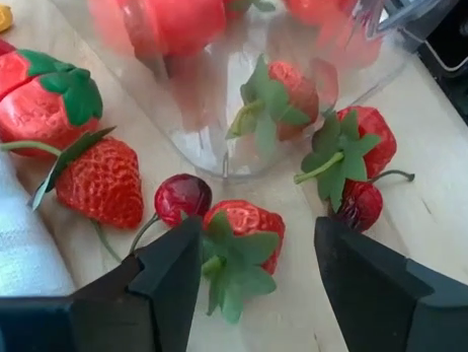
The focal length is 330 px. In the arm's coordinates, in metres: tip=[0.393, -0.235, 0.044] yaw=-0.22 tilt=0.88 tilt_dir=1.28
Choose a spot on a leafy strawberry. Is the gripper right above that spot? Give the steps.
Leafy strawberry: at (245, 230)
Spot straight below the gripper: (259, 232)
Gap right in the image ≈ -0.005 m
Gap up in the image ≈ 0.000 m
Image right, in the arm's axes = (cos(yaw), sin(yaw)) = (cos(-0.22), sin(-0.22)) = (0.976, -0.218)
Image up, in the arm's axes = (-sin(yaw), cos(yaw)) = (0.218, 0.976)
Move = gap right × image right + gap up × image up = -0.005 × (0.976, -0.218) + 0.000 × (0.218, 0.976) = (-0.005, 0.001) m
Goal = tip + move = (0.393, -0.235) + (-0.005, 0.001) = (0.388, -0.234) m
Length of the move = √((-0.005)² + 0.001²) = 0.005 m
Lined up (within 0.02 m)? 0.005 < 0.02, so yes
